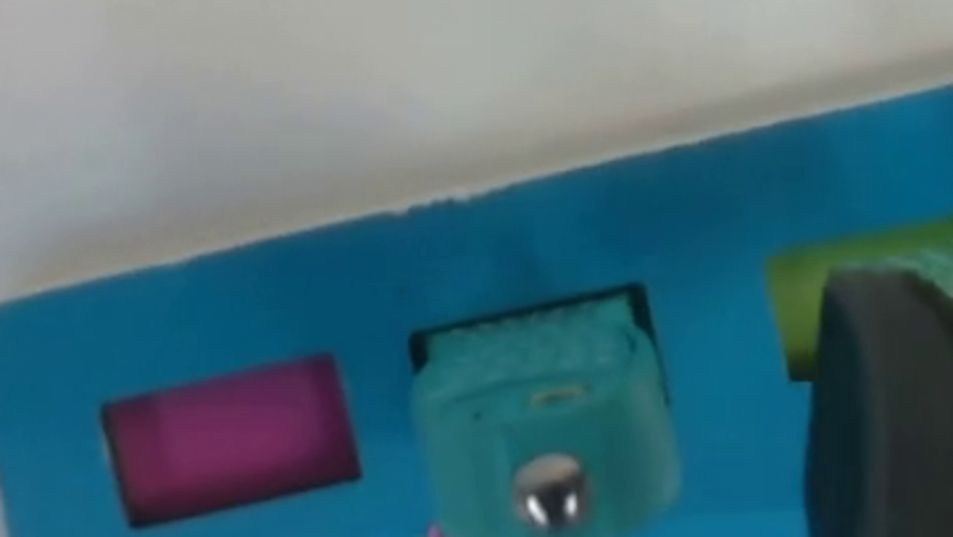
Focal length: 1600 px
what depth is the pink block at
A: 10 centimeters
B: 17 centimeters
B: 17 centimeters
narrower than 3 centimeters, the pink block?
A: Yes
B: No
A: Yes
